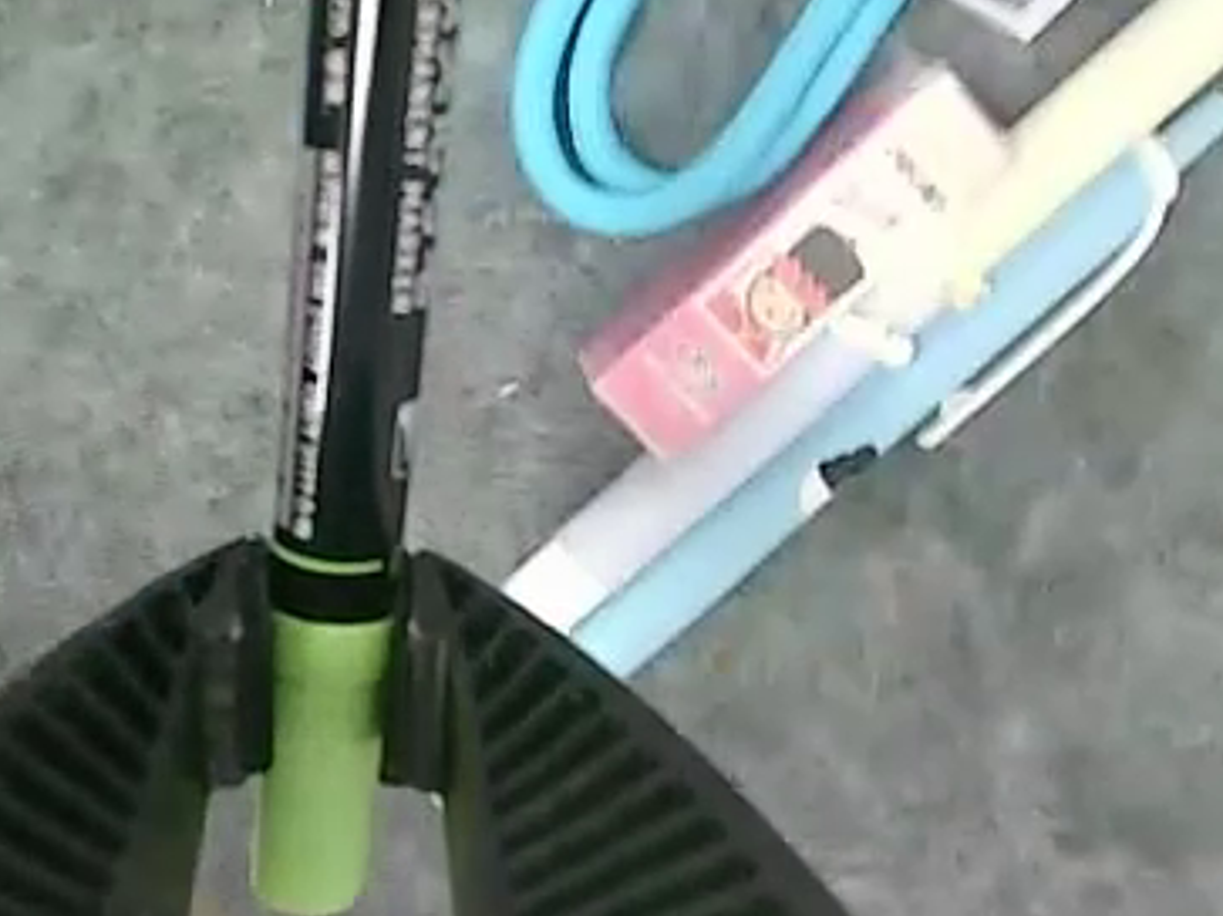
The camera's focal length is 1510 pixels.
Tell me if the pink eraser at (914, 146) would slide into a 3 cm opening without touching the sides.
Yes
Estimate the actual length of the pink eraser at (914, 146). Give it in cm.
About 5.9 cm, I think.
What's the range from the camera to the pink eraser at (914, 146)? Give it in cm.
Looks like 18.9 cm.
